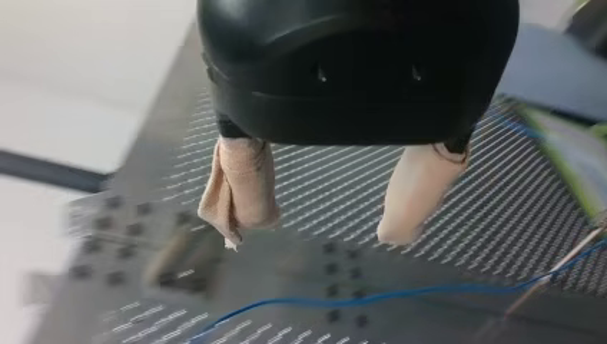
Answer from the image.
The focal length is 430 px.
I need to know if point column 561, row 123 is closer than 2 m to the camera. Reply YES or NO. YES.
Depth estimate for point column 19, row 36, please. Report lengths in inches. Approximately 46.9 in.
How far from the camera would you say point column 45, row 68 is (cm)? Approximately 118.8 cm.
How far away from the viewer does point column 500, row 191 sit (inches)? Approximately 30.1 in.
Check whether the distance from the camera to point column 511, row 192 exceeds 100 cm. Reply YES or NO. NO.
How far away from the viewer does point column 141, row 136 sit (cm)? Approximately 55.2 cm.
